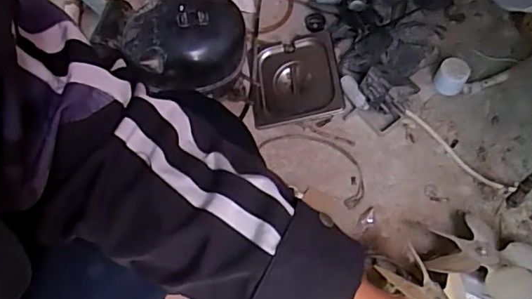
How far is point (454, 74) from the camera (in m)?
0.896
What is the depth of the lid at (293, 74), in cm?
92.5
